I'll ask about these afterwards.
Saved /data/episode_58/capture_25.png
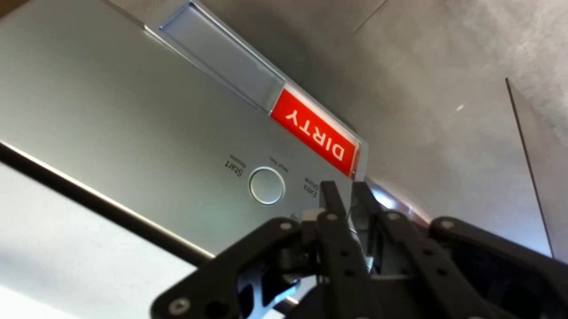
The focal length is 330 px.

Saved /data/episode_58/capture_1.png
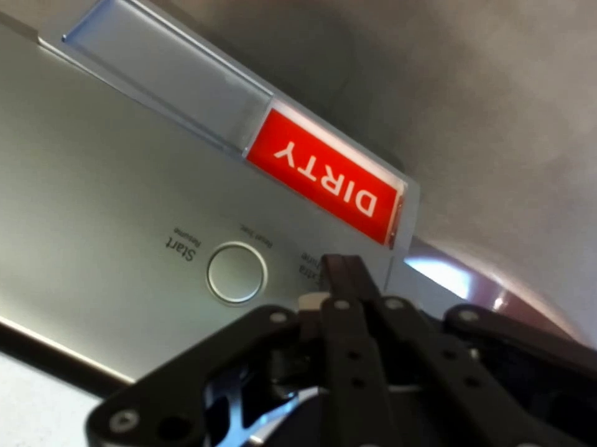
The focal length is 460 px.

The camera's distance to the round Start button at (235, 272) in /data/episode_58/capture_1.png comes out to 16 centimeters.
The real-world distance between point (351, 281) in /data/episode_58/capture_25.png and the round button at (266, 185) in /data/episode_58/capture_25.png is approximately 11 centimeters.
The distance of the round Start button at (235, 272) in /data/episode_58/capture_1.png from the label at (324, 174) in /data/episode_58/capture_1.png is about 7 centimeters.
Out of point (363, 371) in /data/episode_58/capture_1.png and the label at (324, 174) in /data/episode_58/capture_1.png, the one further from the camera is the label at (324, 174) in /data/episode_58/capture_1.png.
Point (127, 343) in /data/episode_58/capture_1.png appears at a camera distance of 14 centimeters.
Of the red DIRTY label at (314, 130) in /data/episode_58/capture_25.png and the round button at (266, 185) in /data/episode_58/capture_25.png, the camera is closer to the round button.
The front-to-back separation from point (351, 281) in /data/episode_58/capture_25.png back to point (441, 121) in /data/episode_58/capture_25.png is 82 centimeters.
